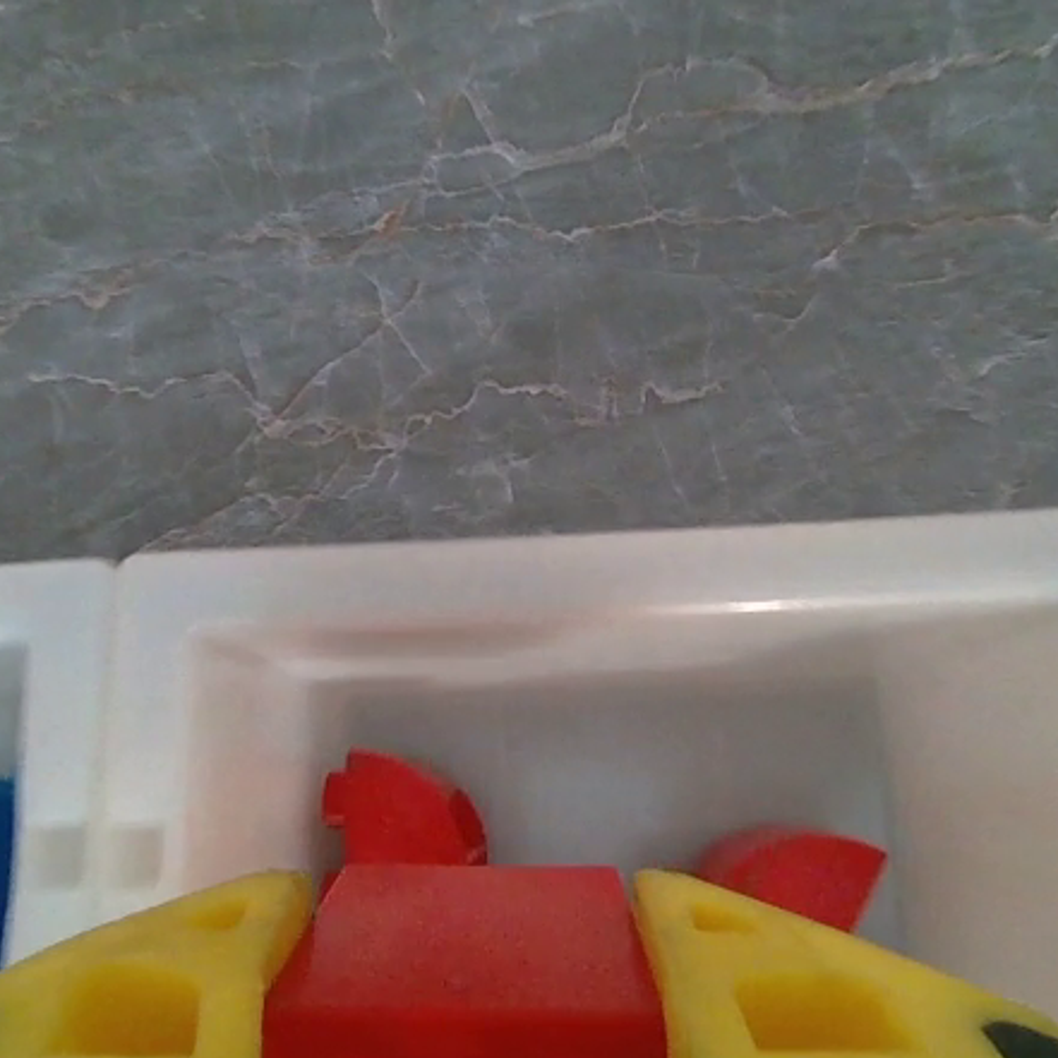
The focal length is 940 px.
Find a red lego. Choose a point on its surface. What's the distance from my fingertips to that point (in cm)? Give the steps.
Where the fingertips would meet: at (478, 920), depth ≈ 9.3 cm
Red lego: at (457, 1008), depth ≈ 6.8 cm
Ahead = object depth - fingertip depth = 6.8 - 9.3 = -2.5 cm
Right of the fingertips ≈ -0.2 cm
Down from the fingertips ≈ -0.3 cm
Total distance = √(ahead² + right² + down²) = √((-2.5)² + (-0.2)² + (-0.3)²) = 2.5 cm
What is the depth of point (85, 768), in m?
0.11
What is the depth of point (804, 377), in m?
0.19
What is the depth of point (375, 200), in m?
0.21
